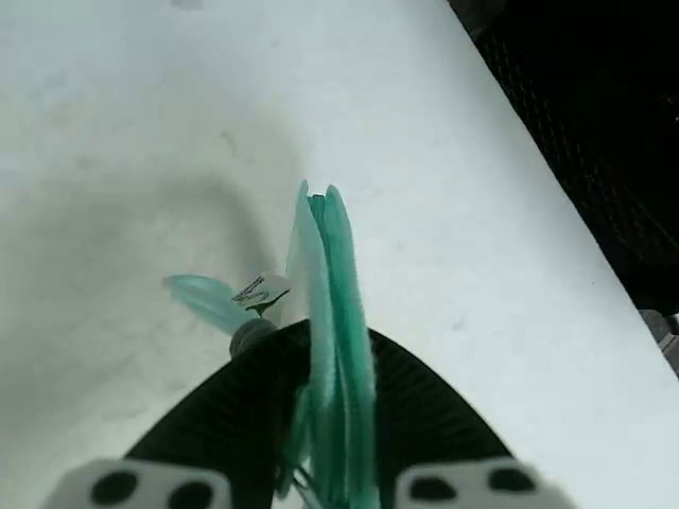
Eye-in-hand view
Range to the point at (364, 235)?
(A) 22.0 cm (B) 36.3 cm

(B)

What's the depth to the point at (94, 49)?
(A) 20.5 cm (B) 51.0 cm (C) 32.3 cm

(C)

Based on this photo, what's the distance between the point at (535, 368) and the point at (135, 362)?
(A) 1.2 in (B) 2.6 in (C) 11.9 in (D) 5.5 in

(C)

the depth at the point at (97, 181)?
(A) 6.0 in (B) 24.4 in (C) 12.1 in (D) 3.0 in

(C)

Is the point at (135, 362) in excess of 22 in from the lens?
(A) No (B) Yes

(A)

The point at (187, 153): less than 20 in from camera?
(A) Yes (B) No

(A)

